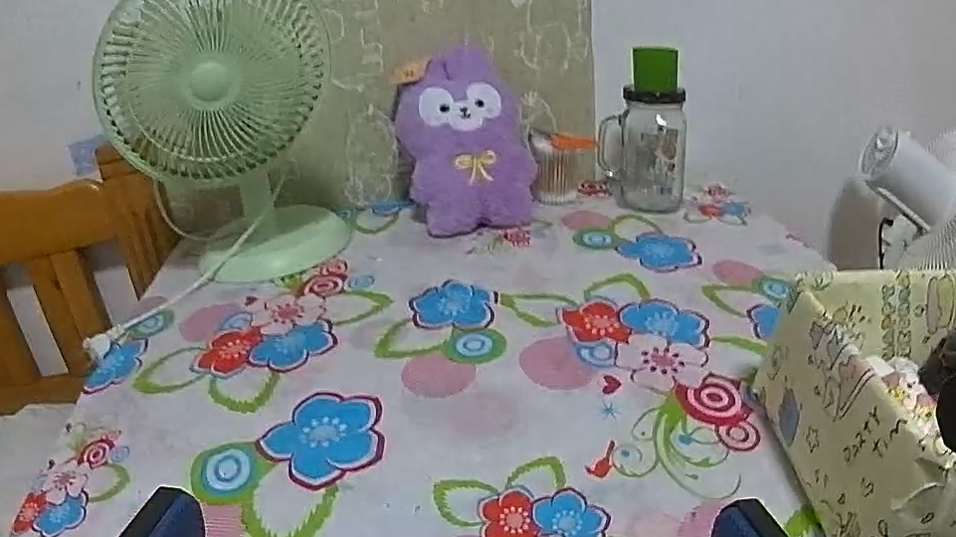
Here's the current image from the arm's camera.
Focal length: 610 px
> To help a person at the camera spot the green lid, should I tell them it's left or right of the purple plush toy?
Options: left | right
right
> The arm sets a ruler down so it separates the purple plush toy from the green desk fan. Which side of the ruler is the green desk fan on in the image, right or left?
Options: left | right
left
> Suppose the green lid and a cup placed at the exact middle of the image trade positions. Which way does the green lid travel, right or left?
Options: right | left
left
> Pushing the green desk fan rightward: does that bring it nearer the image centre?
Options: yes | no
yes
